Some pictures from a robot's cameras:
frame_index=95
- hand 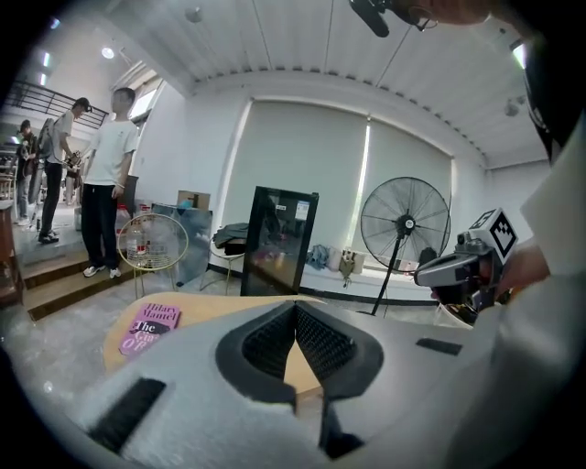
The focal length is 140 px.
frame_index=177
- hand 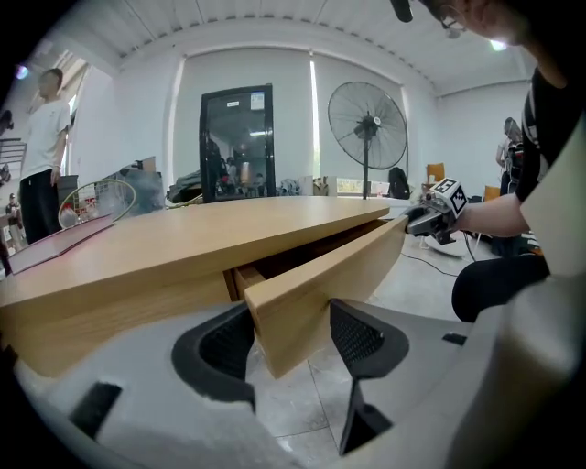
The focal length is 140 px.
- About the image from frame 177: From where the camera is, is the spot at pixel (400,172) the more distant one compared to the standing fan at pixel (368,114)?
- Yes.
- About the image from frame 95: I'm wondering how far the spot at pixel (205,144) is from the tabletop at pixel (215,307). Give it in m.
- They're about 2.04 m apart.
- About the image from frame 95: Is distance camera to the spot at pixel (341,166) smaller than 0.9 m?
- No.
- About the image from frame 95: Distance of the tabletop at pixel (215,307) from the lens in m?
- 0.54 m from the camera.
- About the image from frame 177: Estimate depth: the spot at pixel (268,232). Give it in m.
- About 0.11 m from the camera.
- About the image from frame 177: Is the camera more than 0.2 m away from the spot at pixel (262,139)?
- Yes.
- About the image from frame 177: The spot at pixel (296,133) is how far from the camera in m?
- 1.49 m from the camera.
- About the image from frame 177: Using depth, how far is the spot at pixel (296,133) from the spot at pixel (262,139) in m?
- I'd say 1.19 m.
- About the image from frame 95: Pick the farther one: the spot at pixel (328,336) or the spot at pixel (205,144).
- The spot at pixel (205,144) sits farther back.
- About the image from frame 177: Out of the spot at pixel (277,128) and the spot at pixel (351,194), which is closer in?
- The spot at pixel (277,128) is nearer the lens.
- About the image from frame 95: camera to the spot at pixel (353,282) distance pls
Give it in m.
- Looks like 1.56 m.
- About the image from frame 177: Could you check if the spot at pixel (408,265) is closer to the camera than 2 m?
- Yes.
